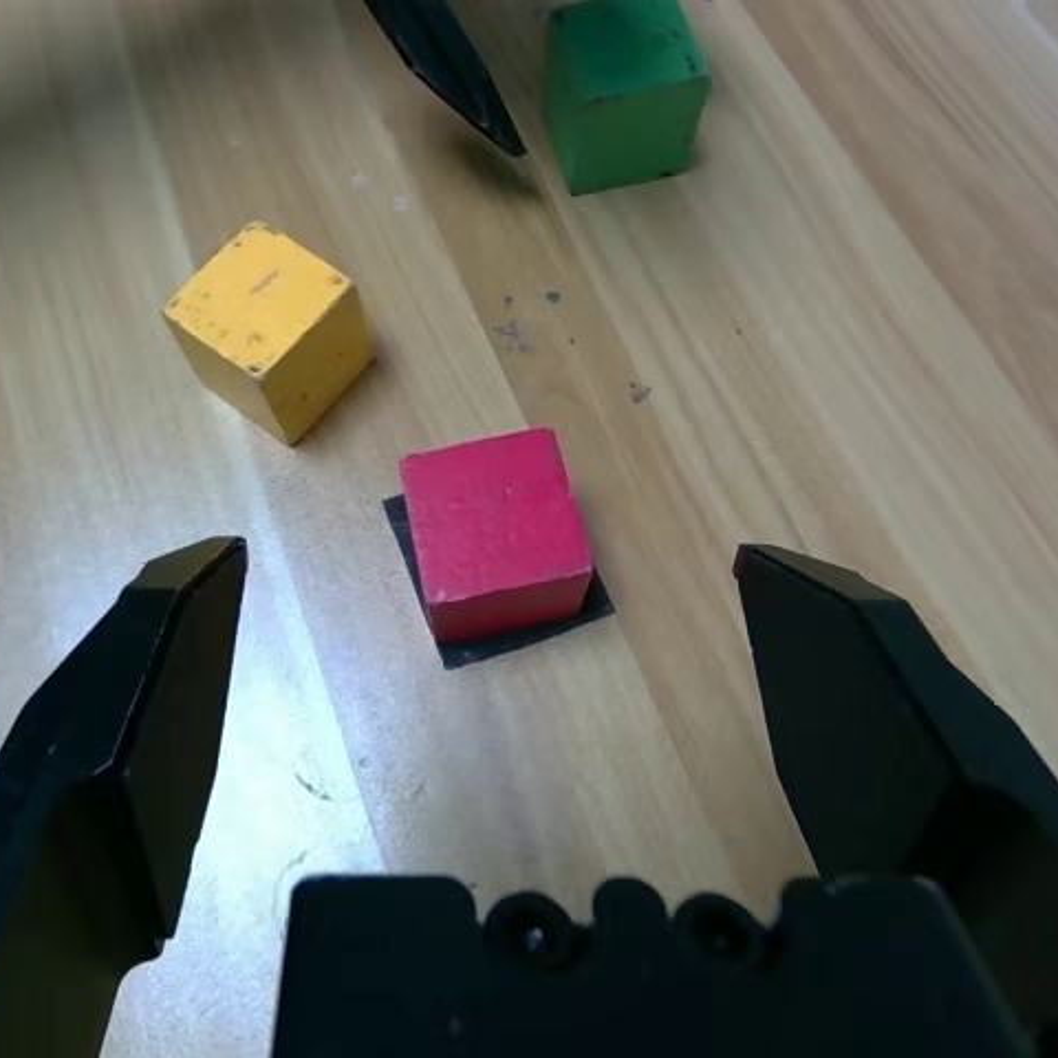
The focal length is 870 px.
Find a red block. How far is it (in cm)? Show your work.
Location: (488, 530)
Opposite edges: (415, 552), (581, 517)
Apparent span = √((581 − 415)² + (552 − 517)²) = 170 px
Real span ≈ 4.1 cm
Depth = focal length × real span / apparent span = 870 × 4.1 / 170 = 21.0 cm
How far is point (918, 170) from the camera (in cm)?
28.8
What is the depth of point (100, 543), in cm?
25.7
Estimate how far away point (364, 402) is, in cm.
27.0
